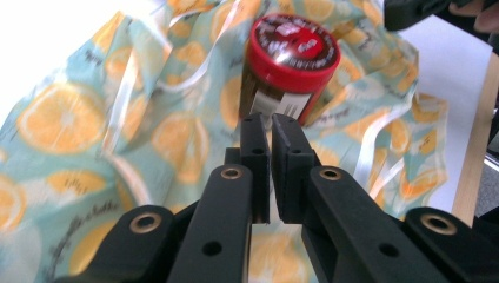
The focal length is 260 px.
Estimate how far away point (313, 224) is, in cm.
7.5
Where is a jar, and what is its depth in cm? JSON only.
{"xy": [292, 60], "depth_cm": 16.1}
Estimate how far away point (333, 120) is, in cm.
19.1
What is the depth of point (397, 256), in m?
0.047
